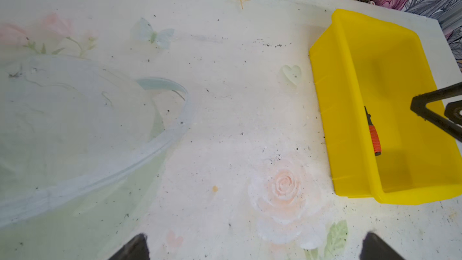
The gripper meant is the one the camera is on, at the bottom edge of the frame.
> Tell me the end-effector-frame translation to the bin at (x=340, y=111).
In the gripper's frame, the offset from the fingertips to the bin at (x=340, y=111) is 11.2 centimetres right, 2.6 centimetres down and 19.8 centimetres forward.
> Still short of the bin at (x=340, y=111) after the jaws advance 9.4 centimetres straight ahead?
Yes
